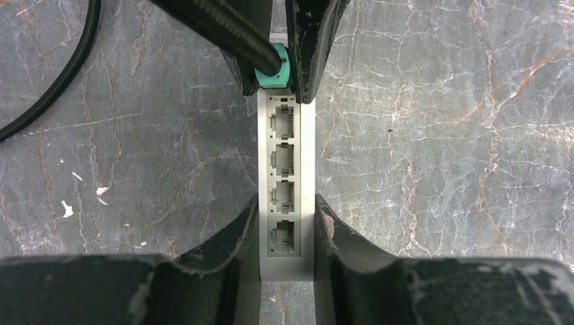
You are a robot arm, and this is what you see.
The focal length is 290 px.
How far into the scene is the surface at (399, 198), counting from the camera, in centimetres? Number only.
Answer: 18.5
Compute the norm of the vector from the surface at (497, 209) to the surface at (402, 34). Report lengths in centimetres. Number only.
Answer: 12.7
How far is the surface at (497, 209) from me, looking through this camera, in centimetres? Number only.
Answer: 18.7
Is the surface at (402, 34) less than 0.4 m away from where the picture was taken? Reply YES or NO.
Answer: YES
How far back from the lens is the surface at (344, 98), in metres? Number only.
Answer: 0.181
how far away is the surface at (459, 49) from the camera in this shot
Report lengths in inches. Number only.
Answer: 7.1
